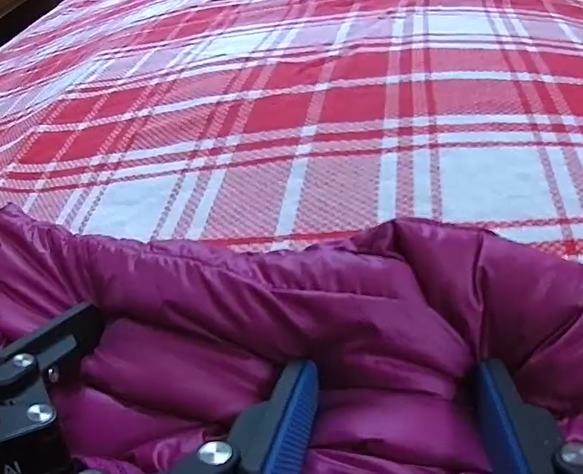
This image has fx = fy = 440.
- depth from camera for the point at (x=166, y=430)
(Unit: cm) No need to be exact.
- 11 cm
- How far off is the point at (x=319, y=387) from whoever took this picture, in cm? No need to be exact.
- 11 cm
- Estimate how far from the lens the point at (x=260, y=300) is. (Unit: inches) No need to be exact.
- 4 in
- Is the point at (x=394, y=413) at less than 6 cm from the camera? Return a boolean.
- false
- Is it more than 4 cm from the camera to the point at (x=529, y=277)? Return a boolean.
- true
